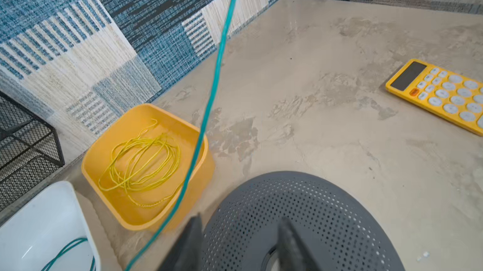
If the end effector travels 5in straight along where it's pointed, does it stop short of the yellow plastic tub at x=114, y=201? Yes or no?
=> yes
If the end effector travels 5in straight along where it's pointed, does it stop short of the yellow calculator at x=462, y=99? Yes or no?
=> yes
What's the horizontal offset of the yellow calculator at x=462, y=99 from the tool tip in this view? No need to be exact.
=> Roughly 34cm to the right for the yellow calculator at x=462, y=99.
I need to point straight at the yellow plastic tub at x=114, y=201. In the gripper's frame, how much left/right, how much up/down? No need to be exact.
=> To line the gripper up with the yellow plastic tub at x=114, y=201 in its own frame, it should move 20cm to the left and 18cm down.
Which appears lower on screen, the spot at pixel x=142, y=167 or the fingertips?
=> In the shot, the fingertips appear lower than the spot at pixel x=142, y=167.
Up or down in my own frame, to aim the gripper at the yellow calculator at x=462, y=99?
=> In gripper coordinates, the vertical direction toward the yellow calculator at x=462, y=99 is down.
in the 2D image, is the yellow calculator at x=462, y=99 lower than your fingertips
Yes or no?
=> No.
